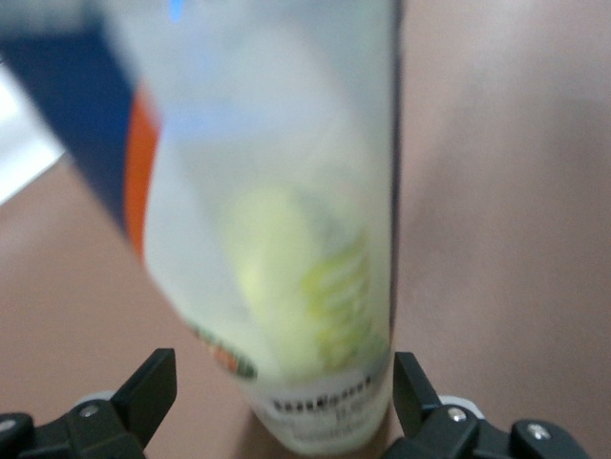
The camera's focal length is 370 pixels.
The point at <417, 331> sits 22.4 cm from the camera.
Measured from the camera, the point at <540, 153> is 32.4 cm away.
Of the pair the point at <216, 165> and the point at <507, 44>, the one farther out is the point at <507, 44>.
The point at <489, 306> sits 23.1 cm from the camera.
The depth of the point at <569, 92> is 38.5 cm.
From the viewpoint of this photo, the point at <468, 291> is 23.9 cm away.
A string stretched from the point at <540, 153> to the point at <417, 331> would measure 21.5 cm.
